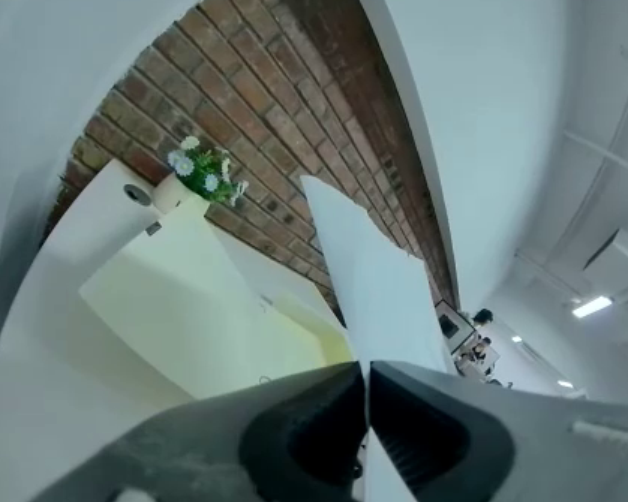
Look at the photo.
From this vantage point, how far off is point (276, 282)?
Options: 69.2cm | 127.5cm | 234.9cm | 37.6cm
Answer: 69.2cm
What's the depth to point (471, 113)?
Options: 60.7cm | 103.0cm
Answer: 60.7cm
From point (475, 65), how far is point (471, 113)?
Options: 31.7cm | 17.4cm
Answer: 17.4cm
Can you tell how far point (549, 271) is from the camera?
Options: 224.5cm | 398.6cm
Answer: 224.5cm
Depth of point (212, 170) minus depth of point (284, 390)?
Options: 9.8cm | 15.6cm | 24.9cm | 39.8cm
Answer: 39.8cm
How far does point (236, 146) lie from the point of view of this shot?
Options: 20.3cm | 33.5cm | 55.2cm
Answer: 55.2cm
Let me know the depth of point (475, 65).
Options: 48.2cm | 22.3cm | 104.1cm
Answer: 48.2cm
